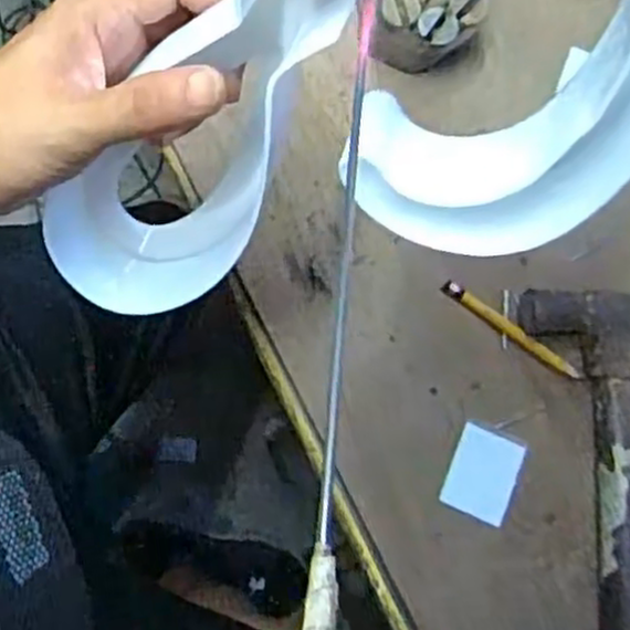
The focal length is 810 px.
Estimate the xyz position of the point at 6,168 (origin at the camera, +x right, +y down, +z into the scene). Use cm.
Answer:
(-11.6, -5.5, 28.9)

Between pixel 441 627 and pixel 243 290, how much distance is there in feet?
0.74

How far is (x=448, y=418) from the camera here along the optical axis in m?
0.53

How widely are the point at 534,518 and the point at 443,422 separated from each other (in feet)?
0.24

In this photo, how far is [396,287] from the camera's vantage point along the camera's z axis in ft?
1.73

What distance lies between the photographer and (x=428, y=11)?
1.636 feet

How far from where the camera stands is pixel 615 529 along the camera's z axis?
51.3 centimetres

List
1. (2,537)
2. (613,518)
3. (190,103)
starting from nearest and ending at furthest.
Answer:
(190,103)
(2,537)
(613,518)

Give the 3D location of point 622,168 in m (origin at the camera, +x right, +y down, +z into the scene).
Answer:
(0.098, -0.049, 0.279)

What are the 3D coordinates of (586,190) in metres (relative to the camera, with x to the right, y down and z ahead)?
(0.090, -0.043, 0.289)

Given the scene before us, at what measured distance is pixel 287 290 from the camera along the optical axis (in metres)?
0.52

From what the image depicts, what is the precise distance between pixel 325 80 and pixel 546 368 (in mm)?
229

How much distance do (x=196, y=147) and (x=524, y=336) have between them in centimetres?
23.6

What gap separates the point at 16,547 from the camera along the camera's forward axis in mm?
403

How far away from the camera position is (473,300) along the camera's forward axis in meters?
0.53

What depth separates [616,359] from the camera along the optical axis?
520 millimetres

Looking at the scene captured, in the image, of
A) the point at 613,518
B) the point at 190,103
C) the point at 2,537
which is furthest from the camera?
the point at 613,518

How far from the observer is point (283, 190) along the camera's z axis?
527 mm

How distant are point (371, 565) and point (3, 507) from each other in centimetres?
23.4

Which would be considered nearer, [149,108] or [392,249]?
[149,108]

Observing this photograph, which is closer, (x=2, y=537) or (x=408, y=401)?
(x=2, y=537)

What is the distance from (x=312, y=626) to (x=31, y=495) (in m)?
0.30
